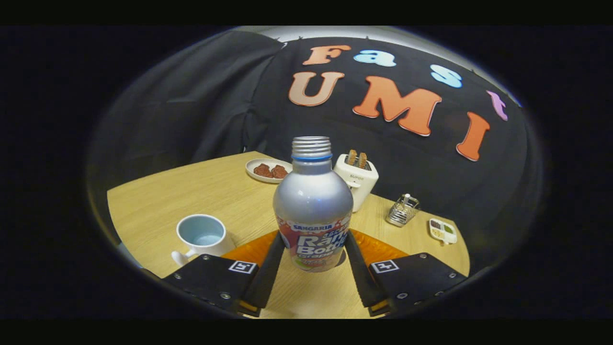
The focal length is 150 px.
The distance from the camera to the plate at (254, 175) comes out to 55.5 cm.
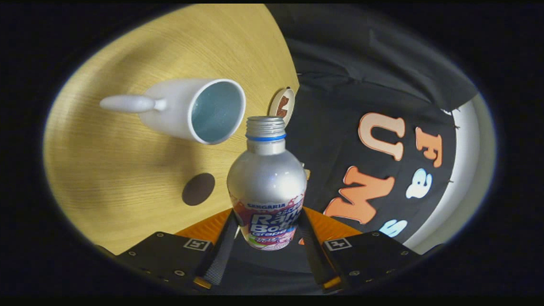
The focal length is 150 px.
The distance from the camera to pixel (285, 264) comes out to 67.9 cm.
